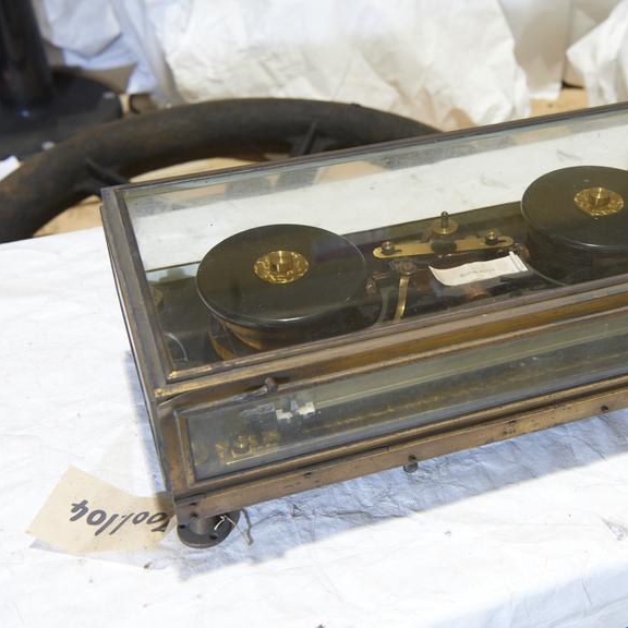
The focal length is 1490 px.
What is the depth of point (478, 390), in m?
1.069
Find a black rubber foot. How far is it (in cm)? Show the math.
Position in the image: (207, 530)
Edges: (179, 539), (239, 519)
Apparent size = √((239 - 179)² + (539 - 519)²) = 63 px
True size ≈ 4.5 cm
Depth = focal length × true size / apparent size = 1490 × 4.5 / 63 = 106.4 cm
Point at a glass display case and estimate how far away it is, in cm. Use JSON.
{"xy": [441, 296], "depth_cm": 107.2}
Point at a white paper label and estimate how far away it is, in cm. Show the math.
Position in the image: (99, 517)
Edges: (38, 512), (171, 521)
Apparent size = √((171 - 38)² + (521 - 512)²) = 133 px
True size ≈ 9.7 cm
Depth = focal length × true size / apparent size = 1490 × 9.7 / 133 = 108.7 cm
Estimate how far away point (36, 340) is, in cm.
122.7
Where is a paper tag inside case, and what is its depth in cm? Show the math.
Position in the image: (480, 270)
Edges: (435, 278), (524, 263)
Apparent size = √((524 - 435)² + (278 - 263)²) = 90 px
True size ≈ 6.7 cm
Depth = focal length × true size / apparent size = 1490 × 6.7 / 90 = 110.9 cm
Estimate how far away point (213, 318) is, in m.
1.038
